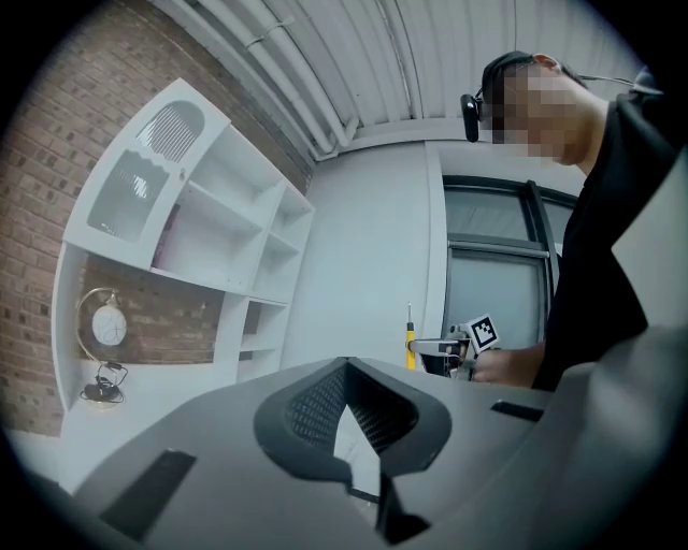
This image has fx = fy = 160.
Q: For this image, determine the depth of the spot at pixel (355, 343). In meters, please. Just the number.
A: 0.907
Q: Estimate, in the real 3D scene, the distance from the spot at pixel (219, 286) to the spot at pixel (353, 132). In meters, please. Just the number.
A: 1.528
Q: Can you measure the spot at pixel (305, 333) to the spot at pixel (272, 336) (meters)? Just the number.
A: 0.225
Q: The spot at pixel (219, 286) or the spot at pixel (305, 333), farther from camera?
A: spot at pixel (305, 333)
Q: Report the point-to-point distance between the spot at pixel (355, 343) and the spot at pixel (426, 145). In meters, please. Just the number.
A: 1.645
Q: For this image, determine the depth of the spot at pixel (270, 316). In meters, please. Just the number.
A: 0.957
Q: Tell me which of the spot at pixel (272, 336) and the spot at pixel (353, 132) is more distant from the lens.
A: spot at pixel (353, 132)
